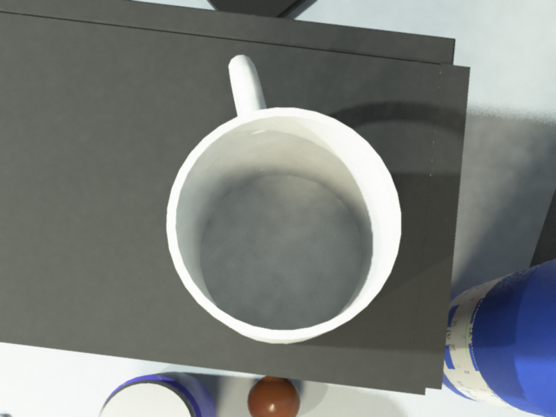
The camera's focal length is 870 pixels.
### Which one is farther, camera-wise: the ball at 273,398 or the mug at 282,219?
The ball is further.

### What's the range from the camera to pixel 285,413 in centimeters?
63.1 centimetres, roughly.

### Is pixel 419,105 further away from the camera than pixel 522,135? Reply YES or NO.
NO

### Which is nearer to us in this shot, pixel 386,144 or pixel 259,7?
Pixel 386,144 is closer.

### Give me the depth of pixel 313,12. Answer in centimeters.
72.1 centimetres.

